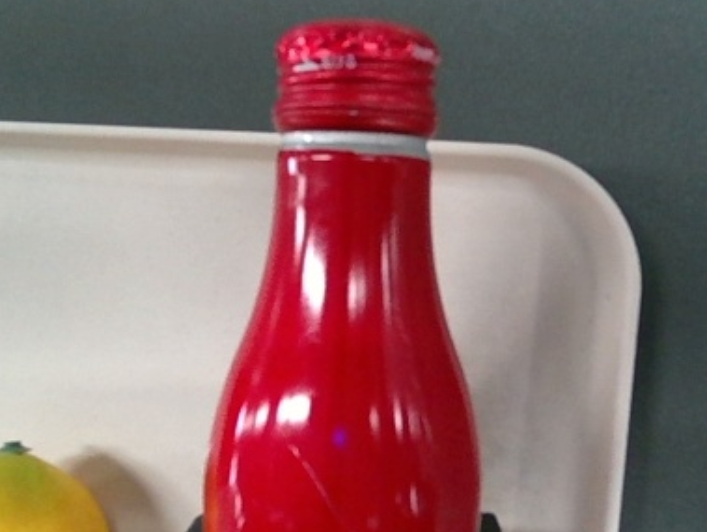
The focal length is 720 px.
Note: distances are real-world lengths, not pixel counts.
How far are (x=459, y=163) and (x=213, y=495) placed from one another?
0.374ft

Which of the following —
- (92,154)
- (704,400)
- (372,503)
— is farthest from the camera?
(92,154)

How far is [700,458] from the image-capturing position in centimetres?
17.8

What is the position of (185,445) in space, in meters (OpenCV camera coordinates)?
(-0.049, 0.052, 0.209)

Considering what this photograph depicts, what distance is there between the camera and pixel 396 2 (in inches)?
8.35

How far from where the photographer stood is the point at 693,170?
0.188m

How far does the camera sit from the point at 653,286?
0.186 meters

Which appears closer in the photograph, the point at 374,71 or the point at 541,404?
the point at 374,71

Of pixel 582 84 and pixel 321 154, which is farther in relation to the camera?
pixel 582 84

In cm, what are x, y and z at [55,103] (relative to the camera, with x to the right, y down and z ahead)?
(-9.4, -5.1, 23.4)

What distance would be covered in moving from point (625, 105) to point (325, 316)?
123mm

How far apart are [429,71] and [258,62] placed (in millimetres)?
109

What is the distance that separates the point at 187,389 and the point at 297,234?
109 mm

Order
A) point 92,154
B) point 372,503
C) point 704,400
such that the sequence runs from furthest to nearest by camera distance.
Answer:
point 92,154
point 704,400
point 372,503

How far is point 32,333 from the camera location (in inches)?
8.87

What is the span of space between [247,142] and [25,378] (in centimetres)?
10.1

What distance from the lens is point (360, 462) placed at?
11.1 centimetres

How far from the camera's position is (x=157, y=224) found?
0.723 ft

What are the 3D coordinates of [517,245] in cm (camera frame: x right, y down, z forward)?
(4.5, -0.5, 19.4)

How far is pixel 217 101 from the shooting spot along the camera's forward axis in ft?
0.725

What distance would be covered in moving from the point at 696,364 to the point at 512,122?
0.268 ft

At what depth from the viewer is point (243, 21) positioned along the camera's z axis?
0.730 feet

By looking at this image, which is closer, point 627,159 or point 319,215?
point 319,215
